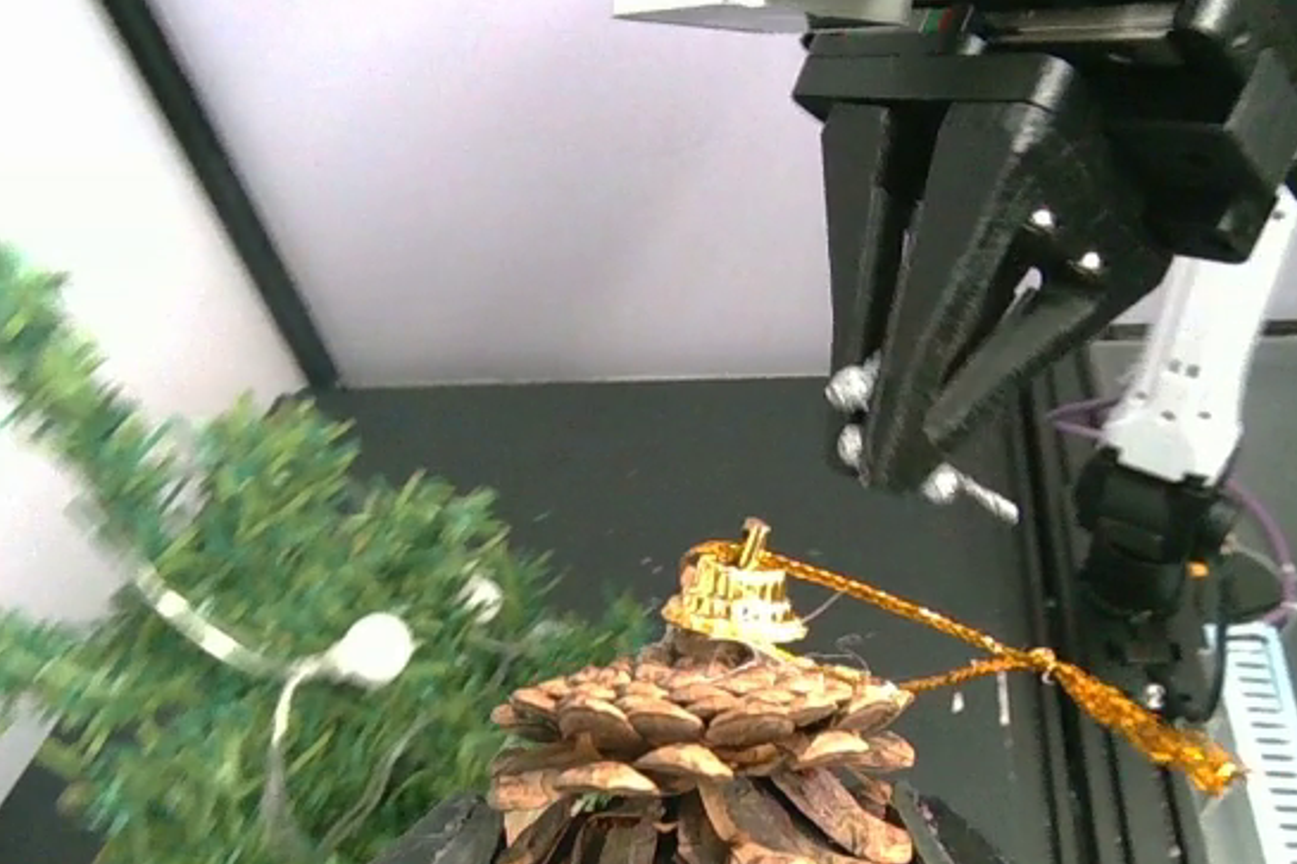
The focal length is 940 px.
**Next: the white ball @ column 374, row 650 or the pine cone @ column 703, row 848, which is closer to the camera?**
Pretty sure it's the pine cone.

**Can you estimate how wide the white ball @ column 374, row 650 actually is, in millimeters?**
The white ball @ column 374, row 650: about 17 millimeters.

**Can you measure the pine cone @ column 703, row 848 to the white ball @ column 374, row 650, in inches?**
Straight line: 5.9 inches.

